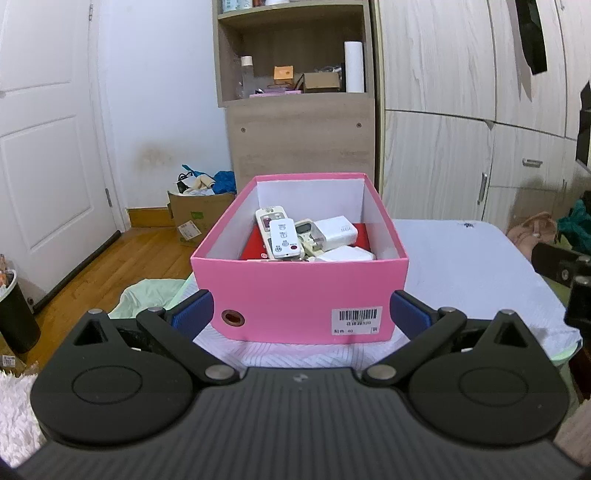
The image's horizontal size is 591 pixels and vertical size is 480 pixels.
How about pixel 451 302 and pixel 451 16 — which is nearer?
pixel 451 302

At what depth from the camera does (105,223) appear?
1240 millimetres

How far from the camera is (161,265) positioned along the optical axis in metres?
1.06

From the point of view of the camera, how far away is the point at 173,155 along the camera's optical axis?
1.25m

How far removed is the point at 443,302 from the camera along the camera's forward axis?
1.029 feet

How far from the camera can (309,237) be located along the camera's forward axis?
0.45 m

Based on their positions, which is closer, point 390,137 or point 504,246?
point 504,246

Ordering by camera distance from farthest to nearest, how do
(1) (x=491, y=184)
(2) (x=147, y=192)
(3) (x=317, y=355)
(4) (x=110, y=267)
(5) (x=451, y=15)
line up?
(2) (x=147, y=192) → (4) (x=110, y=267) → (1) (x=491, y=184) → (5) (x=451, y=15) → (3) (x=317, y=355)

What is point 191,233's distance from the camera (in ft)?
3.74

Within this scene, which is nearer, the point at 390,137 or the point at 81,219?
the point at 390,137

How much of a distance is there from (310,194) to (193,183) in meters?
0.85

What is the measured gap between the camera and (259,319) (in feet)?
0.90

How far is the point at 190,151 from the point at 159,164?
0.681 feet

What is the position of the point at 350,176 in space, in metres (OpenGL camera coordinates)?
(0.092, 0.092, -0.481)

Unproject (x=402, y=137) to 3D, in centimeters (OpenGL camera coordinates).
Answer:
(30.0, 26.3, -72.8)

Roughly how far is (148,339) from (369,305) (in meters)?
0.21

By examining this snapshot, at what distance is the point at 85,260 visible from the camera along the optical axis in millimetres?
1066

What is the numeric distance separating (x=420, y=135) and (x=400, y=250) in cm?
61.0

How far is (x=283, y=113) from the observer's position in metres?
0.77

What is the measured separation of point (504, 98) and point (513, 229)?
46.0cm

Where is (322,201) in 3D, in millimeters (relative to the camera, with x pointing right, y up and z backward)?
(44, 49, -502)

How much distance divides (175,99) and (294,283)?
4.108ft

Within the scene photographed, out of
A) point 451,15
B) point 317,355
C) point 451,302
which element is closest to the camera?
point 317,355
